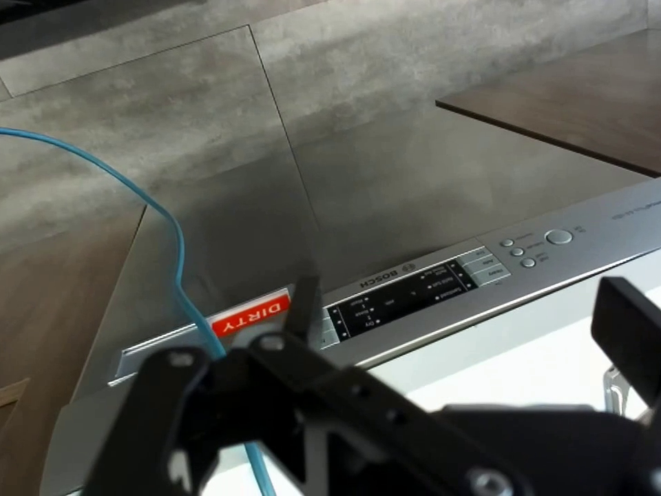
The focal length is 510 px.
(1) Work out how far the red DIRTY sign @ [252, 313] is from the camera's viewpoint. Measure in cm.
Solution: About 44.4 cm
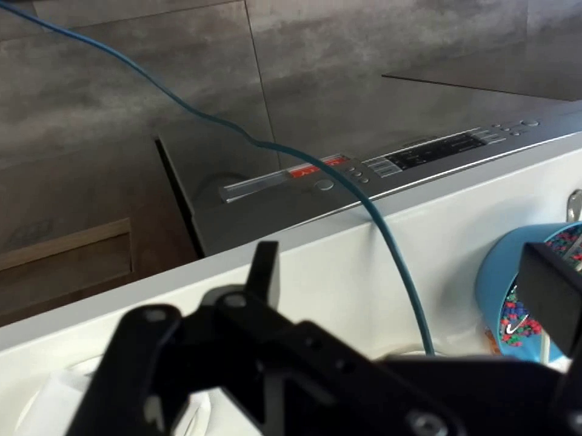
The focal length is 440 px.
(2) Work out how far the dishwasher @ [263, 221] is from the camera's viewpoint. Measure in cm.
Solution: About 45.9 cm
